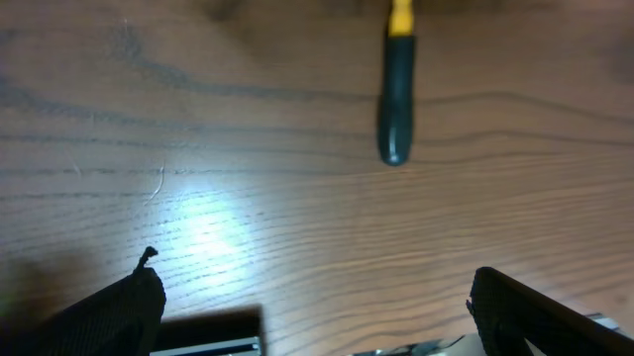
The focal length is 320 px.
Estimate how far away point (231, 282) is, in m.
0.232
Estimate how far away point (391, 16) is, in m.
0.176
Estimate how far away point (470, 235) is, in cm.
24.9
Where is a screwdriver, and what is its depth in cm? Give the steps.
Pixel: (397, 97)
Opposite edges: (383, 82), (412, 83)
Size in the image = √((412 - 383)² + (83 - 82)²) = 29 px
Real size ≈ 1.6 cm
Depth = focal length · real size / size in the image = 320 · 1.6 / 29 = 17.7 cm
